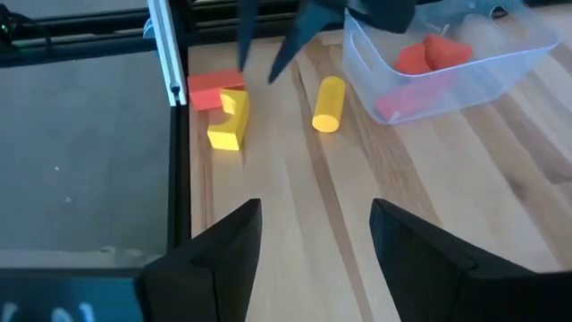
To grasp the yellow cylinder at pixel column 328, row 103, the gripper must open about 31 mm.
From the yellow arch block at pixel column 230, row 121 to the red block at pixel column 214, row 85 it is 51 mm.
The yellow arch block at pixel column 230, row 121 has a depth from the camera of 302 mm.
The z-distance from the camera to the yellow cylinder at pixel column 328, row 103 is 317 mm.
